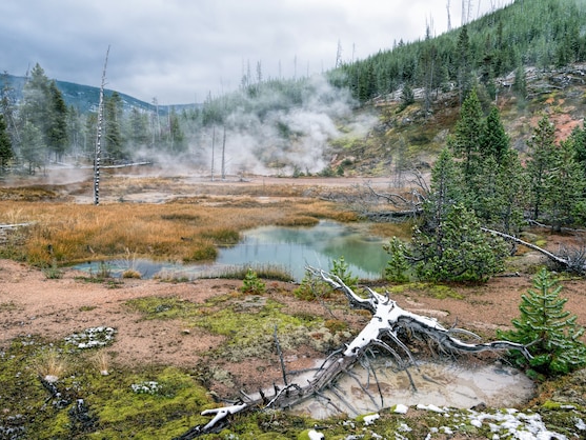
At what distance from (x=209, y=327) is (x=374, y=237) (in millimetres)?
18145

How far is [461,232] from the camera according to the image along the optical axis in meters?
13.4

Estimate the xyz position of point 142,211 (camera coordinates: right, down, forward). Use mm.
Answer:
(-11003, -652, 27362)

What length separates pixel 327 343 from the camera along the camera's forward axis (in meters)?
8.08

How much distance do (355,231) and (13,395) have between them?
23437mm

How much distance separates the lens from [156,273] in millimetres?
15149

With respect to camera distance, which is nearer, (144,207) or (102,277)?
(102,277)

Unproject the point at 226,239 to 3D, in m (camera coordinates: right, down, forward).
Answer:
(-3.93, 1.15, 22.23)

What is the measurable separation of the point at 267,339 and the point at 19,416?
14.4ft

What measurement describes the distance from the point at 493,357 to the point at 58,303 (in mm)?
10450

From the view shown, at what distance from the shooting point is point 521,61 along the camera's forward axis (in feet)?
259

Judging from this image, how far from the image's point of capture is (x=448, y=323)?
928 centimetres

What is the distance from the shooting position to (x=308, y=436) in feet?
14.6

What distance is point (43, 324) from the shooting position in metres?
8.36

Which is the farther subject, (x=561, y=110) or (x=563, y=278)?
(x=561, y=110)

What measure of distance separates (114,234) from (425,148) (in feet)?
191

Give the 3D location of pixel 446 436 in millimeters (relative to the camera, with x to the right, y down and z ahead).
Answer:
(1815, 2559, 4499)

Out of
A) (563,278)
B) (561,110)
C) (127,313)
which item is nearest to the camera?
(127,313)

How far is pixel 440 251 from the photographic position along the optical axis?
14269 millimetres

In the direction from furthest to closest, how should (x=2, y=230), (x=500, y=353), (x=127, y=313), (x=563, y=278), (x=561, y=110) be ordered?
(x=561, y=110)
(x=2, y=230)
(x=563, y=278)
(x=127, y=313)
(x=500, y=353)

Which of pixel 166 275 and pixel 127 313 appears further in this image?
pixel 166 275

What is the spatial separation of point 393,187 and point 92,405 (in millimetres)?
44388

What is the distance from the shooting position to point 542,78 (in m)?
72.1
